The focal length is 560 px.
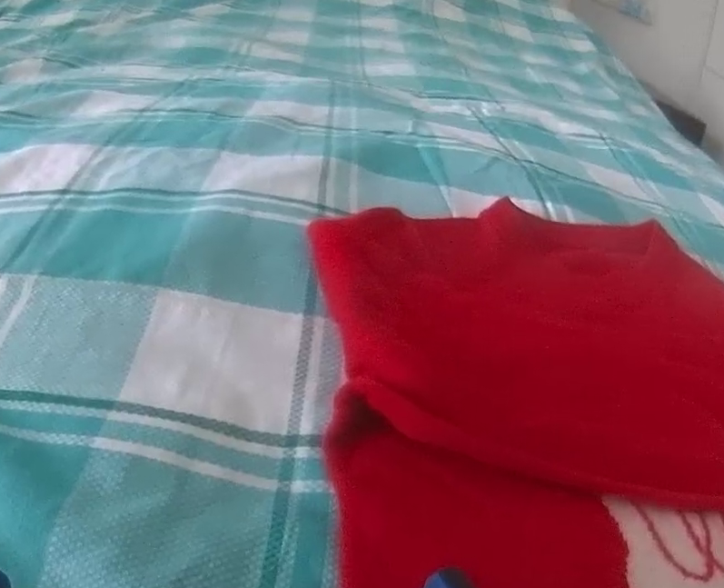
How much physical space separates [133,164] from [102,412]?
230 mm

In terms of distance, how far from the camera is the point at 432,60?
2.955ft

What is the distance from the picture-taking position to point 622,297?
1.155 feet

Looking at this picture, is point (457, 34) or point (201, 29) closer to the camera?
point (201, 29)

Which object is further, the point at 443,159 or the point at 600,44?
the point at 600,44

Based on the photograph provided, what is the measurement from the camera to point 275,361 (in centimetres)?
26.0

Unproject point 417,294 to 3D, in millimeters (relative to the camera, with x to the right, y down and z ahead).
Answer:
(29, 0, 294)

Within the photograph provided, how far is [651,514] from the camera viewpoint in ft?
0.706

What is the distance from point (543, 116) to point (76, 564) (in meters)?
0.740

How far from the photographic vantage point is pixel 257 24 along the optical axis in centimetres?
98.2

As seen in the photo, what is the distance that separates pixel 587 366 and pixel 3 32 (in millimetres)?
1240

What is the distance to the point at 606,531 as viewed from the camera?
203mm

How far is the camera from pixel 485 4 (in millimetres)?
1305

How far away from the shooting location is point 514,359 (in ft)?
0.896

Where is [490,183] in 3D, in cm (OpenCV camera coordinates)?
(10.7, -9.3, 44.9)

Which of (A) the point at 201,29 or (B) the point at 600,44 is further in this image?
(B) the point at 600,44

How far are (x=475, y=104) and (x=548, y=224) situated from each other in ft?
1.158
